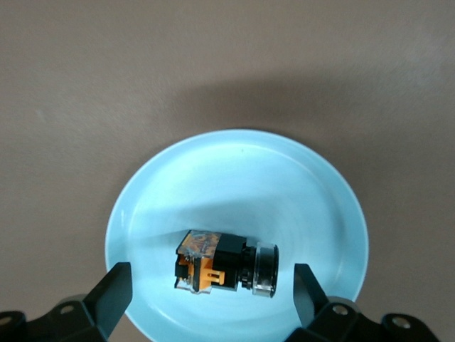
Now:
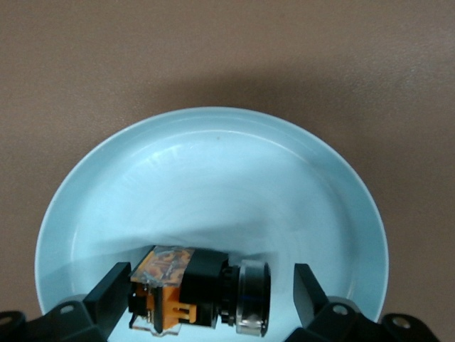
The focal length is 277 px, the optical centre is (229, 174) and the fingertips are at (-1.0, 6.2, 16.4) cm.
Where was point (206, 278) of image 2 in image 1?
[231, 254]
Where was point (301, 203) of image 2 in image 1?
[304, 202]
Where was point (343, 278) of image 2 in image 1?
[335, 258]
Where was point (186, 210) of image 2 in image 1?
[215, 203]
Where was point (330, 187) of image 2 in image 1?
[327, 191]
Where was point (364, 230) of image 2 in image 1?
[351, 224]
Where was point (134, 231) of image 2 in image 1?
[175, 218]
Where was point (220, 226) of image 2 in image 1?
[241, 217]
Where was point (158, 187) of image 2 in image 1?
[195, 186]
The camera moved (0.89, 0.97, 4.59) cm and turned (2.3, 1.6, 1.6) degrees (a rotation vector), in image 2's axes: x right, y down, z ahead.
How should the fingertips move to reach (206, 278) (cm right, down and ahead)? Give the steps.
Same point in image 1: (231, 254)
Lens distortion: small
With the camera's turn undone = (231, 254) rotated by (-2.3, -1.6, -1.6) degrees = (226, 266)
Parallax in x = 226 - 206 = 20 px
Pixels from centre = 226 - 229 = -3 px
Depth = (focal length · move right - pixels from centre · move ahead) / parallax = (277 · 0.89 - (-3) · 4.59) / 20 = (246.53 - (-13.77)) / 20 = 260.3 / 20 = 13.0 cm
Right of the camera = (x - centre x) · depth / focal length = (206 - 229) · 13.0 / 277 = -1.1 cm
Down from the camera = (y - centre y) · depth / focal length = (278 - 174) · 13.0 / 277 = 4.9 cm
Offset = (right, down, depth) - fingertips = (-1.1, 4.9, 13.0) - (-1.0, 6.2, 16.4) = (-0.1, -1.3, -3.4) cm
Between the fingers? maybe
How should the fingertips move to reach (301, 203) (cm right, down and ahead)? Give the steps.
Same point in image 1: (304, 202)
Lens distortion: small
With the camera's turn undone = (304, 202) rotated by (-2.3, -1.6, -1.6) degrees = (297, 211)
Parallax in y = 211 - 203 = 8 px, too small to triangulate
Estimated depth ≈ 15.0 cm
Right of the camera = (x - centre x) · depth / focal length = (301 - 229) · 15.0 / 277 = 3.9 cm
Down from the camera = (y - centre y) · depth / focal length = (203 - 174) · 15.0 / 277 = 1.6 cm
Offset = (right, down, depth) - fingertips = (3.9, 1.6, 15.0) - (-1.0, 6.2, 16.4) = (4.9, -4.6, -1.4) cm
Between the fingers? no
